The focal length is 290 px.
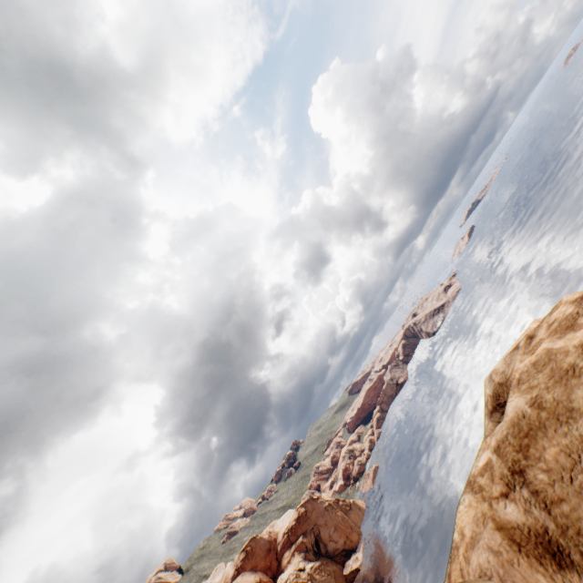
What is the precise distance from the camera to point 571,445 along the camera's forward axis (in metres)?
2.80

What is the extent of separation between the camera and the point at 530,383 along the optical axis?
355cm

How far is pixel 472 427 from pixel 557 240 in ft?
172

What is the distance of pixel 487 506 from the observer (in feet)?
11.0

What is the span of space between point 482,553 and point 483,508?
1.50ft

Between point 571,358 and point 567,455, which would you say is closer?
point 567,455

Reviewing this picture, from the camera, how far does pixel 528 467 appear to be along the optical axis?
3117 mm

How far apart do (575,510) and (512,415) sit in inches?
42.3

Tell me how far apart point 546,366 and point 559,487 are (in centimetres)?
125

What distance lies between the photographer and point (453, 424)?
240ft

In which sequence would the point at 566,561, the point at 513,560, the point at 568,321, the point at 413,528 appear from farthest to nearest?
the point at 413,528 → the point at 568,321 → the point at 513,560 → the point at 566,561

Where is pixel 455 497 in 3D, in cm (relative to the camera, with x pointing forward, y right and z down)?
(5569, 3141, 3942)

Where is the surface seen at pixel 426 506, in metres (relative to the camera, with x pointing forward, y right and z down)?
(63.62, 29.53, 47.02)

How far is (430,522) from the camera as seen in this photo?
5909 cm

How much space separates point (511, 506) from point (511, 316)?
91115mm

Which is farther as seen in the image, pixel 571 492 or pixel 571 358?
pixel 571 358

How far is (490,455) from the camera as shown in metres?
3.77

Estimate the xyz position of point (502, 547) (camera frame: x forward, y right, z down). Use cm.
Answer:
(295, 214, 260)

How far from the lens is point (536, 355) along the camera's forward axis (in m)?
3.66

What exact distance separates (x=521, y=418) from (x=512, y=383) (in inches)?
23.2

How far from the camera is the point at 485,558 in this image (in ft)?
9.89

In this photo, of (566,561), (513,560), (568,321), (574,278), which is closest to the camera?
(566,561)

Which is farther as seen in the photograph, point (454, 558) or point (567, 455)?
point (454, 558)
